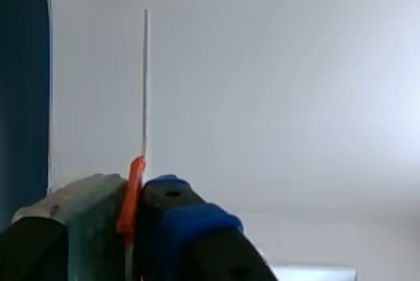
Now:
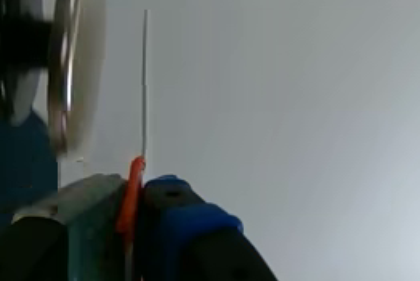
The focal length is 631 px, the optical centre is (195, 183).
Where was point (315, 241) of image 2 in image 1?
[318, 91]
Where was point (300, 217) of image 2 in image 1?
[304, 66]
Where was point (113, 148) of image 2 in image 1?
out of view
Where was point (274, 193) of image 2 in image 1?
[278, 40]
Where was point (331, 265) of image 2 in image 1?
[334, 115]
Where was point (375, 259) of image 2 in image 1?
[379, 108]
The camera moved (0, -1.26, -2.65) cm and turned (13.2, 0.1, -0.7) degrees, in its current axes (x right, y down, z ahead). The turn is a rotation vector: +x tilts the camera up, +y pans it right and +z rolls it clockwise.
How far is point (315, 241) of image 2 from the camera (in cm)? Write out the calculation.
Same point in image 1: (318, 91)
Lens distortion: small
Corrected for the turn = (318, 91) rotated by (-13.2, -0.1, 0.7) degrees = (316, 239)
Disparity in y = 239 - 241 = -2 px, too small to triangulate
Depth ~ 186.3 cm
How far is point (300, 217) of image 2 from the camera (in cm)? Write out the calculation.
Same point in image 1: (304, 66)
Lens distortion: small
Corrected for the turn = (304, 66) rotated by (-13.2, -0.1, 0.7) degrees = (302, 214)
Disparity in y = 214 - 217 = -3 px, too small to triangulate
Depth ~ 174.7 cm
